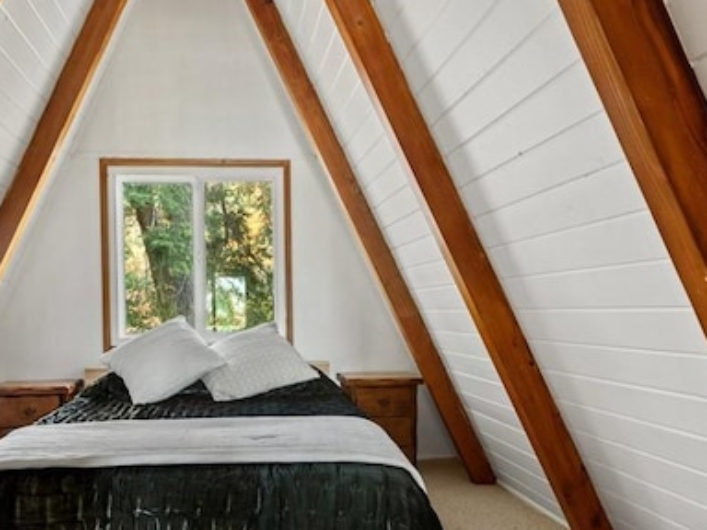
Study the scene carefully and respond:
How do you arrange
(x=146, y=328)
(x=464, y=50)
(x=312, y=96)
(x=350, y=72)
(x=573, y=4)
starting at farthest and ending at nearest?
(x=146, y=328) → (x=312, y=96) → (x=350, y=72) → (x=464, y=50) → (x=573, y=4)

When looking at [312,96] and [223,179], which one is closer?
[312,96]

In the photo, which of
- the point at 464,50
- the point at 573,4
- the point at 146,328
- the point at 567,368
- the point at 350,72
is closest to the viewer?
the point at 573,4

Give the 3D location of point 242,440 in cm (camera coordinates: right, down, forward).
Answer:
(-38, 60, 182)

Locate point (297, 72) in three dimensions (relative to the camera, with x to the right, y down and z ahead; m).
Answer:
(-0.30, -0.99, 2.92)

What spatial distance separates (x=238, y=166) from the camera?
3.57 m

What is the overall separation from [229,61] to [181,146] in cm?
62

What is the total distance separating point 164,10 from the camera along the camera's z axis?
3465 millimetres

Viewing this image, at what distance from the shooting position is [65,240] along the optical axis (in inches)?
131

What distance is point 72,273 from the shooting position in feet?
10.9

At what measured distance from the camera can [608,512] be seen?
2206mm

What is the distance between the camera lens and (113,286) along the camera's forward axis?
3.39 metres

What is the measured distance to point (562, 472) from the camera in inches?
83.2

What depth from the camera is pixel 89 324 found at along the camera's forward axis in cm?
333

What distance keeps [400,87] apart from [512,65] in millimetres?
539

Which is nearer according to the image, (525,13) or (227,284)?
(525,13)

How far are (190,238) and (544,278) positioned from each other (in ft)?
7.97

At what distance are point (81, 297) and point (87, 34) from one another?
1.57m

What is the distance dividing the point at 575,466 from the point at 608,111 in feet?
4.90

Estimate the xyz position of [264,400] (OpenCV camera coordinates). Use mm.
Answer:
(-431, 647, 2587)

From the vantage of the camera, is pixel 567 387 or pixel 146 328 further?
pixel 146 328

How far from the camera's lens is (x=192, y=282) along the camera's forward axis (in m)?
3.54

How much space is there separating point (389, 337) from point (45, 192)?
2319mm
